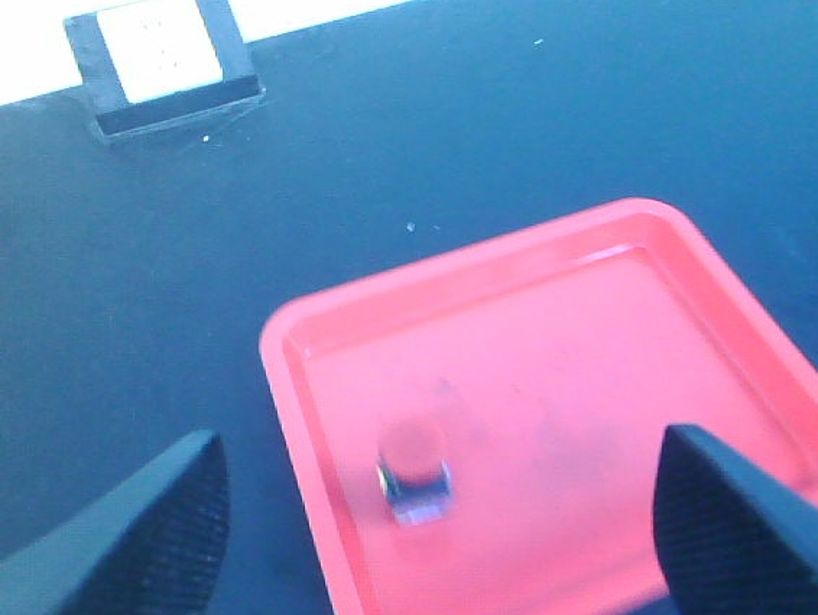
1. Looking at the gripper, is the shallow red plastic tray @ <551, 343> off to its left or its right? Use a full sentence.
Horizontally, the shallow red plastic tray @ <551, 343> is offset from the gripper to the right.
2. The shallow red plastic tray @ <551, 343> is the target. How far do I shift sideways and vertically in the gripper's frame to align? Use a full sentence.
Aligning the claw with the shallow red plastic tray @ <551, 343> in the gripper's frame takes 7.9 centimeters to the right and 14.8 centimeters down.
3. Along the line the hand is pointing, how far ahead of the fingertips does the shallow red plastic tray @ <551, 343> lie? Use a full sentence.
Depth-wise, along the approach, the shallow red plastic tray @ <551, 343> lies in front of the fingers by 36.3 centimeters.
